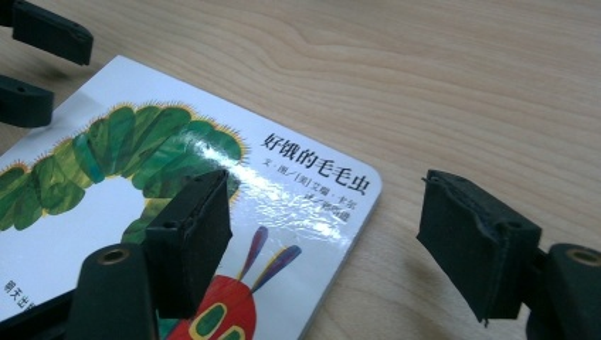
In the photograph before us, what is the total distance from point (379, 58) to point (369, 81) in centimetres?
1.8

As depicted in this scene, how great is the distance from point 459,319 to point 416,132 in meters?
0.08

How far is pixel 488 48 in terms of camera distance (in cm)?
16.3

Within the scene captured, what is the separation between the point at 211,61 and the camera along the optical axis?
0.20 meters

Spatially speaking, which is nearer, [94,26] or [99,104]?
[99,104]

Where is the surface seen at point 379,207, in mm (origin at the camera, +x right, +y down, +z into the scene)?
(34, 16, 131)

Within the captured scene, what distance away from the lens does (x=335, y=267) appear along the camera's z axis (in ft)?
0.36

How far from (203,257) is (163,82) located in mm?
133

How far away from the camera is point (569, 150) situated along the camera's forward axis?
12.9 centimetres

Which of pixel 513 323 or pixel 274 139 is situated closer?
pixel 513 323

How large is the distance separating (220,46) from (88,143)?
0.329 feet

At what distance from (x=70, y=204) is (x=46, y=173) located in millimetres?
27

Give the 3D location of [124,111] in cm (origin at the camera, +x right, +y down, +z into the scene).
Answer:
(-9.3, -3.1, 16.3)

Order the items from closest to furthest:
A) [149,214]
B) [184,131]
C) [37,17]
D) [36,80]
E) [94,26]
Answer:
[149,214] → [184,131] → [37,17] → [36,80] → [94,26]

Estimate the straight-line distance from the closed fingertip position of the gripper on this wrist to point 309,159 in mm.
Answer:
23

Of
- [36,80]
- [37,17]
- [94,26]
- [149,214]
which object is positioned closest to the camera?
[149,214]

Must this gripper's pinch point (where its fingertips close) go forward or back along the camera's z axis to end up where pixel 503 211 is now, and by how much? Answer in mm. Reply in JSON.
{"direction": "back", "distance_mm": 44}

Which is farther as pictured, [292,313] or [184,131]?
[184,131]

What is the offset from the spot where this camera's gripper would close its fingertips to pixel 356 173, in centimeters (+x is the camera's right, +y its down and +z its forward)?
(1.4, -0.5, 1.4)

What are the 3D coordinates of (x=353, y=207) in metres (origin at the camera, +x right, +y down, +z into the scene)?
(0.021, 0.015, 0.119)

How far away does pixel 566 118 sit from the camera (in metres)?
0.14

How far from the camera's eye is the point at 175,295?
6.1 centimetres

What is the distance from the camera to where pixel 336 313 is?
0.11 m

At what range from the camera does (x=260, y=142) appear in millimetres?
140

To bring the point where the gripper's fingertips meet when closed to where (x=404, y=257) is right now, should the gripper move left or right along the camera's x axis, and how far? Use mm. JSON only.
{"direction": "right", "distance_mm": 32}

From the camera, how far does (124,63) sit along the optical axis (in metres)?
0.18

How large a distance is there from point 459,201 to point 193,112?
128mm
